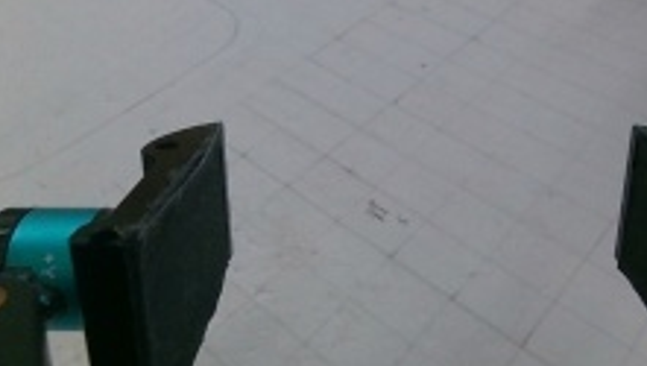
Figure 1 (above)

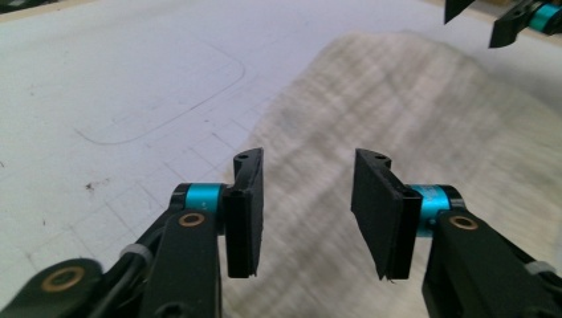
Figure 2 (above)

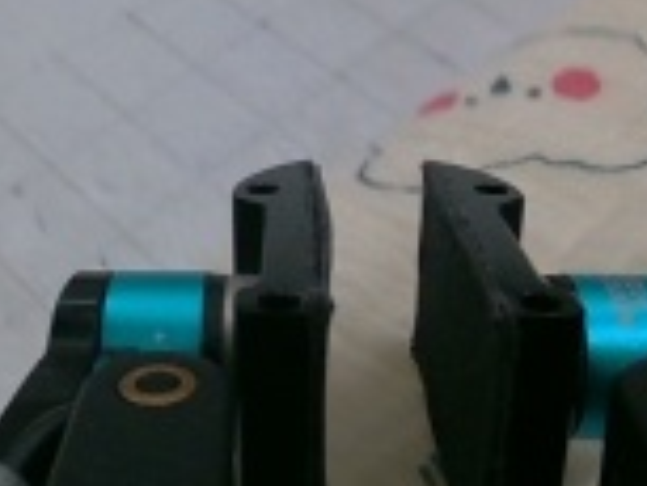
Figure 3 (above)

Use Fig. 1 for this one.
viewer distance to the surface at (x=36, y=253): 8 cm.
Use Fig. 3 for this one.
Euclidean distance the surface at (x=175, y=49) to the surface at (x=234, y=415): 15 cm.
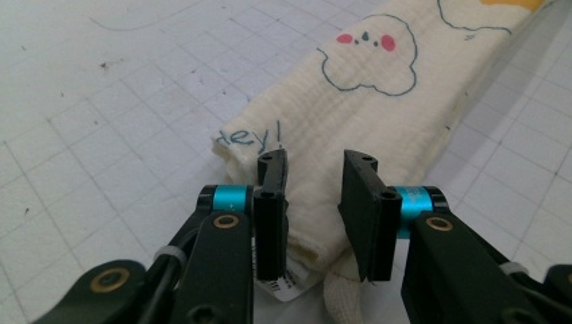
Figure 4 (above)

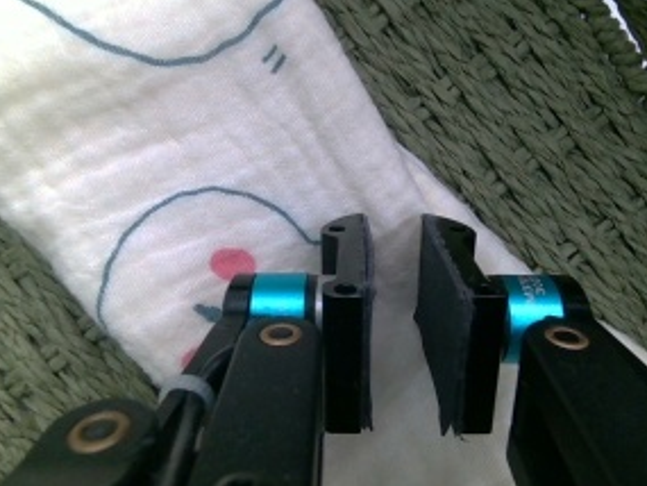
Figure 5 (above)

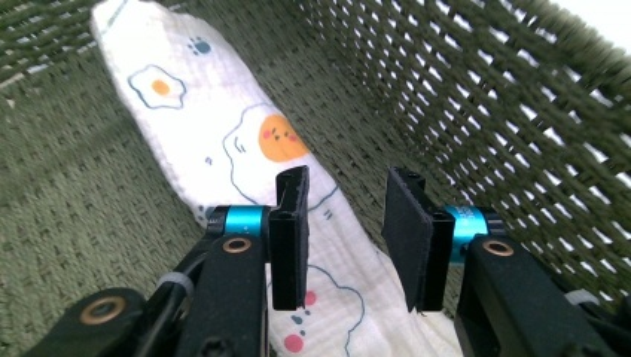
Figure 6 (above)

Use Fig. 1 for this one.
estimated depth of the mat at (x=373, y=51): 28 cm.
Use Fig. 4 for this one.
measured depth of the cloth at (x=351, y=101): 14 cm.
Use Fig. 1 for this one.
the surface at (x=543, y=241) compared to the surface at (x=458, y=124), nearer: The surface at (x=543, y=241).
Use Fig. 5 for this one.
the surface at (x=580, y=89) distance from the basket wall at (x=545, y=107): 1 cm.
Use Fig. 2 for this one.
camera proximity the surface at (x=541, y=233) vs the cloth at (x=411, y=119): The surface at (x=541, y=233).
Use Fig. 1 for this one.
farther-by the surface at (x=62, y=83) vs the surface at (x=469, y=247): 7 cm.
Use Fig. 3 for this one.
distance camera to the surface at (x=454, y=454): 9 cm.
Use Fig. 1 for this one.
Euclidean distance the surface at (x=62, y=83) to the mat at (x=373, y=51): 13 cm.
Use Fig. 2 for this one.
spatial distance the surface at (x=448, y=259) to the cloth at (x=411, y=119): 19 cm.
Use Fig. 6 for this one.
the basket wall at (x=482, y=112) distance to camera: 14 cm.
